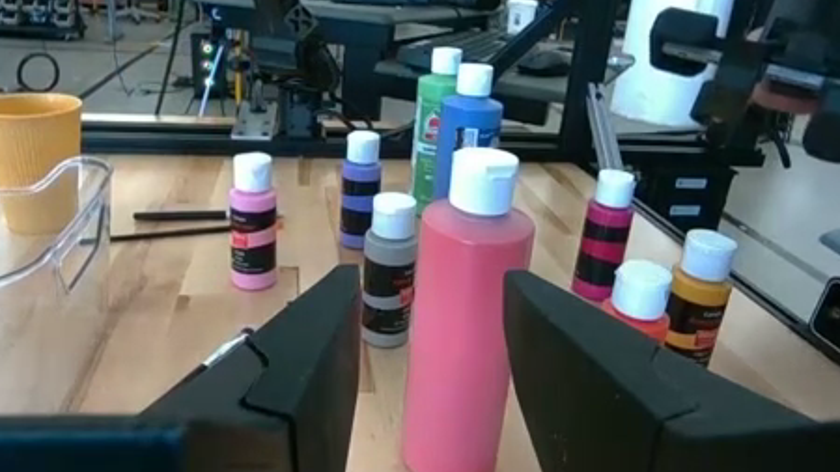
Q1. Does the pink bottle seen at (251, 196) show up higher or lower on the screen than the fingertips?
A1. In the photo, the pink bottle seen at (251, 196) appears higher than the fingertips.

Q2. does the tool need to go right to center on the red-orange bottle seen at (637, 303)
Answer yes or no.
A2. yes

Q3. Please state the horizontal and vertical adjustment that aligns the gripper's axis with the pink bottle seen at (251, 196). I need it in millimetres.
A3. To center the pink bottle seen at (251, 196) on the tool axis, the gripper moves 103 mm to the left and 100 mm down.

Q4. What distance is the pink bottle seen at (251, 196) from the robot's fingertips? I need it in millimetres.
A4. Around 340 mm to the pink bottle seen at (251, 196).

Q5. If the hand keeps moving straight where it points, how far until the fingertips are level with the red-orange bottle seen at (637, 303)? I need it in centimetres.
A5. Roughly 16.8 cm.

